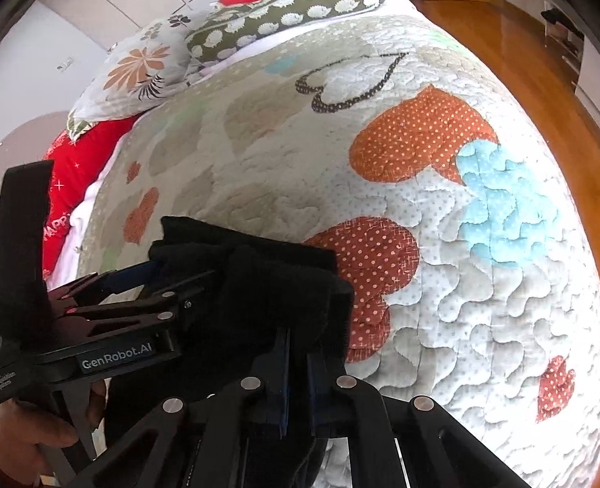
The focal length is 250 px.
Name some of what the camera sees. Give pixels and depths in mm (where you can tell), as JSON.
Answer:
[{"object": "pants", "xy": [273, 280], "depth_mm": 133}, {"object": "red cushion", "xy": [75, 160]}]

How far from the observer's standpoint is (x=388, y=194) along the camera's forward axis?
153 millimetres

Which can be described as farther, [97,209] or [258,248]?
[97,209]

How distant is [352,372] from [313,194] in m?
0.119

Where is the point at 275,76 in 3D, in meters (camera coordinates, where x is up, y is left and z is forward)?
(0.223, 0.030, 0.282)

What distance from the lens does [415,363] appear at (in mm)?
117

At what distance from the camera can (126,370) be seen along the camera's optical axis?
0.269 ft

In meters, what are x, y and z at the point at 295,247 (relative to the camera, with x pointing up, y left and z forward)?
(-0.003, 0.003, 0.163)

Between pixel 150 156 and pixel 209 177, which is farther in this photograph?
pixel 150 156

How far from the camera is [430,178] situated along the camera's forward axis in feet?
0.469

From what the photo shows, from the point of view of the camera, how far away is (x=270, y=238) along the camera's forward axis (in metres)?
0.180

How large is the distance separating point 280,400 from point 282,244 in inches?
4.43

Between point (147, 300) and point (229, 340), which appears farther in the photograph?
point (229, 340)

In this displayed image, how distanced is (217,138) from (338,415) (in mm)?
303

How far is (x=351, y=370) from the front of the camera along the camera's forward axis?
12.8 cm

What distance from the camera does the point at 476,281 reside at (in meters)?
0.118

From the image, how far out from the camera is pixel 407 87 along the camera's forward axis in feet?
0.584

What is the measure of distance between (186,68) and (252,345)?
640 mm
